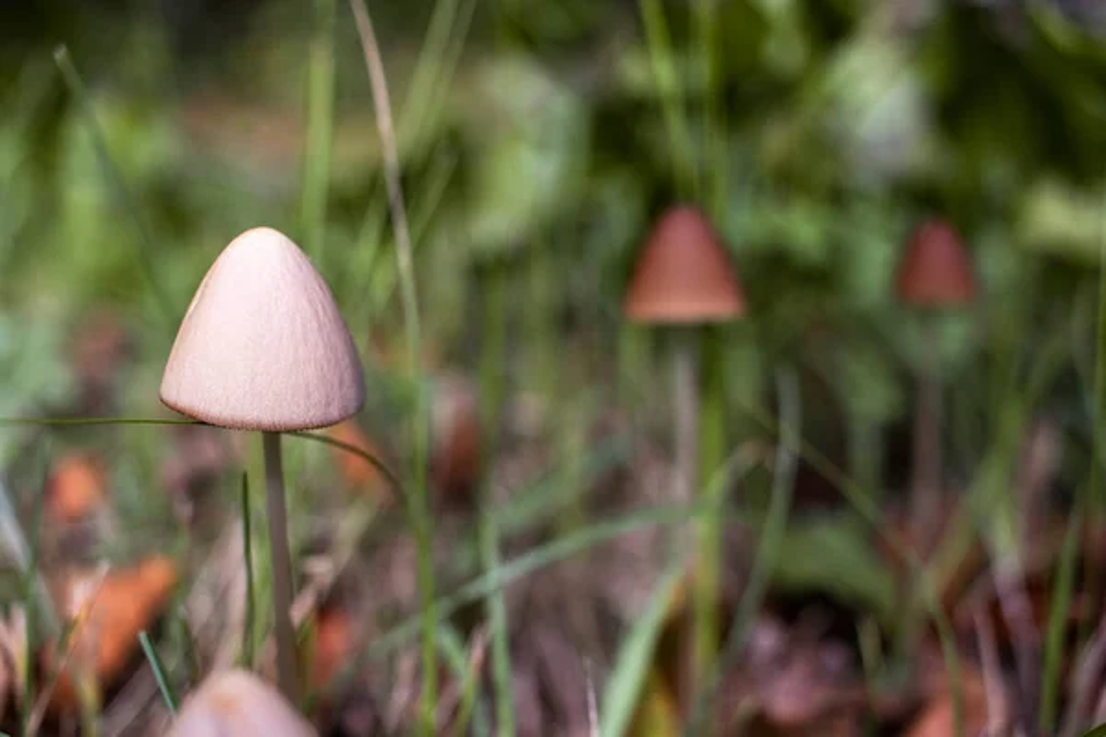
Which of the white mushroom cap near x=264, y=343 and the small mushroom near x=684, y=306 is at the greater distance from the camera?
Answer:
small mushroom
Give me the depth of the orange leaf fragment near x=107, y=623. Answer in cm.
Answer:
27.6
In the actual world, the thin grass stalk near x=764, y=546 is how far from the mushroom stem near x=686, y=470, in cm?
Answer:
2.8
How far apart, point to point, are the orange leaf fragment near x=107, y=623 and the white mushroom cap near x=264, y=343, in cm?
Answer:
9.7
